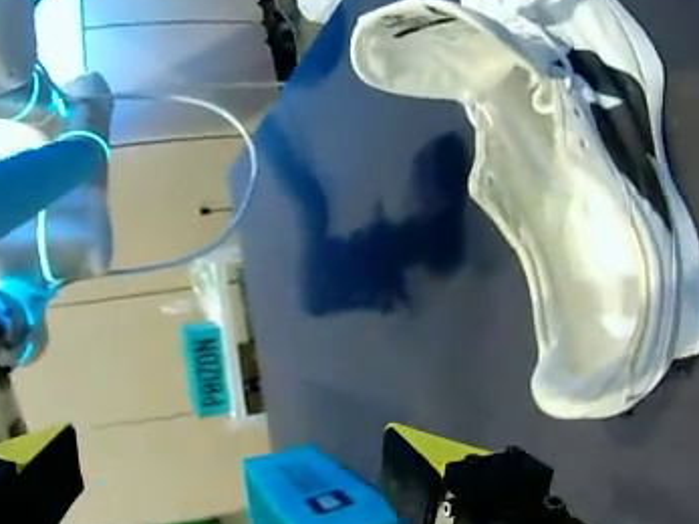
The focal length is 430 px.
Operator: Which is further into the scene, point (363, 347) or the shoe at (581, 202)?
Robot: point (363, 347)
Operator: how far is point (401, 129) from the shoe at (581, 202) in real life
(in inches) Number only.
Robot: 10
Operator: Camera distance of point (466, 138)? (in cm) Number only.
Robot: 35
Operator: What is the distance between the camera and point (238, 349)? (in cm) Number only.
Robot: 187
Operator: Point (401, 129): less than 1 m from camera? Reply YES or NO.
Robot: YES
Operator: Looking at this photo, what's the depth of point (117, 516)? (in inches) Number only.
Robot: 82
